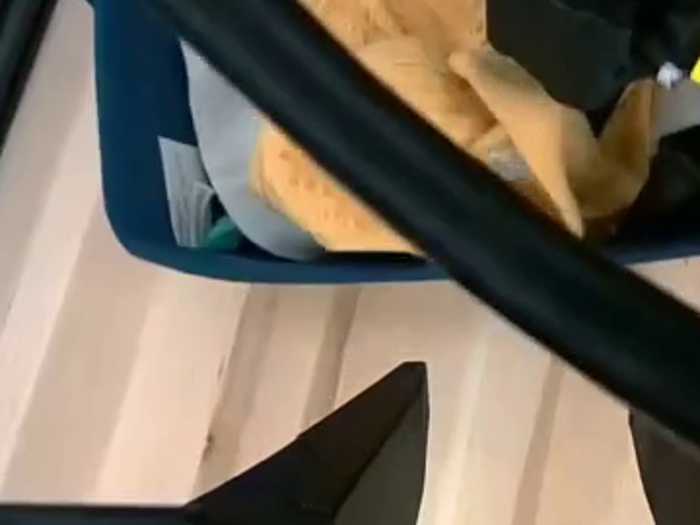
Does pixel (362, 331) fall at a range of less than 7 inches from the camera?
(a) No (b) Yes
a
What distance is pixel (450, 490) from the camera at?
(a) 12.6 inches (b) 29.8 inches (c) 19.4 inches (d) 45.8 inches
a
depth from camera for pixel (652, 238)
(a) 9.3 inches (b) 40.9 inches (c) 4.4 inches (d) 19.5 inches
a
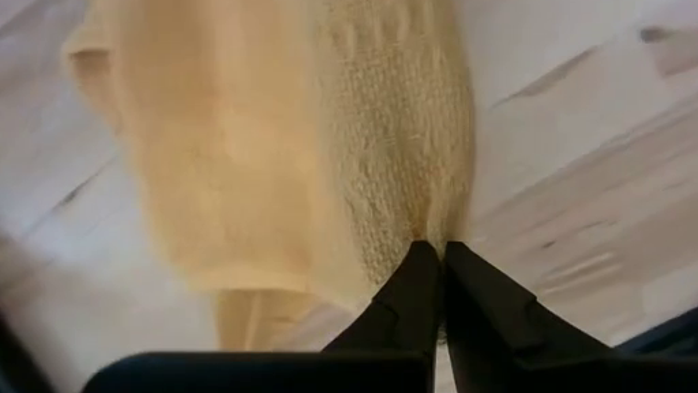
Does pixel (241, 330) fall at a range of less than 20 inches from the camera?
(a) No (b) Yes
b
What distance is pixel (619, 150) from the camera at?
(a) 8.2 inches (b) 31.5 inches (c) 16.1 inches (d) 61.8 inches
a
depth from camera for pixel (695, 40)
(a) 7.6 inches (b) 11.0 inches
a
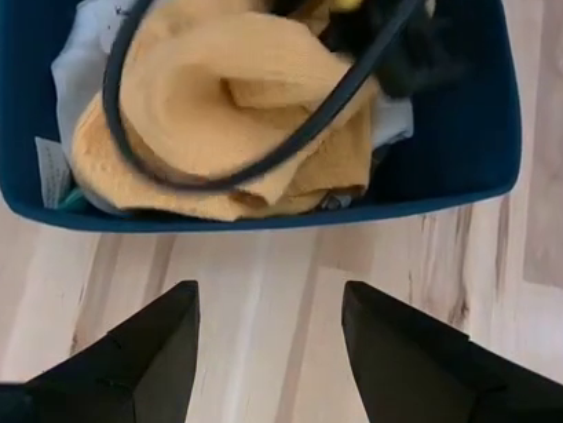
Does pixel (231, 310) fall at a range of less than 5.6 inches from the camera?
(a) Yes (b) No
b
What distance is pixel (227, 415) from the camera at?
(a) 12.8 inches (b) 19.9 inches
a
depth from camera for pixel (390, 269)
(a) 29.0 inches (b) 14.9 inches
b
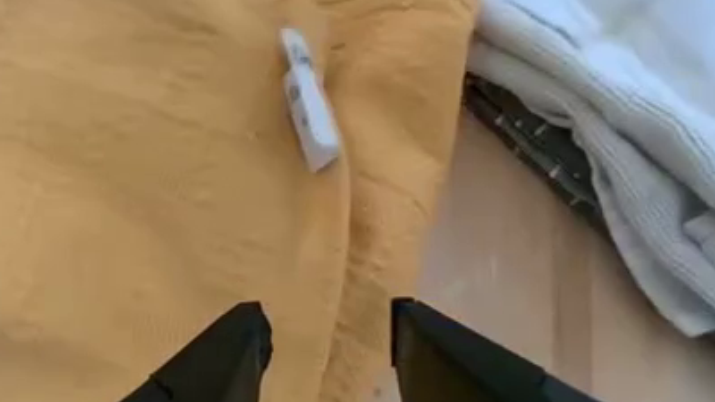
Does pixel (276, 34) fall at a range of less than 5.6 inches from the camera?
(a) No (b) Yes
a
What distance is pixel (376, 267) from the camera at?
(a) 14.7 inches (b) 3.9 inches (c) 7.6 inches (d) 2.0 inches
c
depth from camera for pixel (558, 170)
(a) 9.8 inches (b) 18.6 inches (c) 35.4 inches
a
